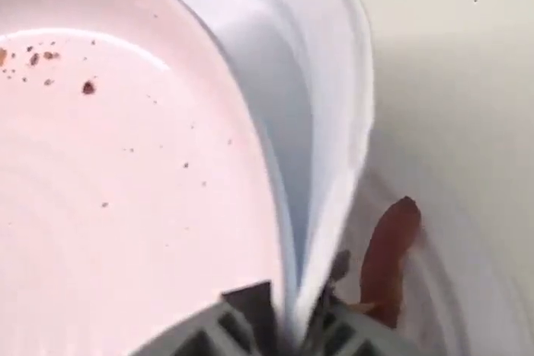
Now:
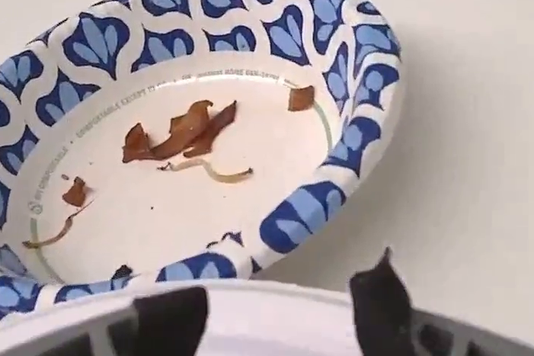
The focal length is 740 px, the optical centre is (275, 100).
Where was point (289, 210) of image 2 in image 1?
moved
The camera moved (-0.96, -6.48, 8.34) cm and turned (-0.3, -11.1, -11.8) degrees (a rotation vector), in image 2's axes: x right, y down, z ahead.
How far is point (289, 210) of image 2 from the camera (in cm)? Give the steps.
In image 1: it moved, so can't triangulate
Depth by eye ≈ 20.4 cm
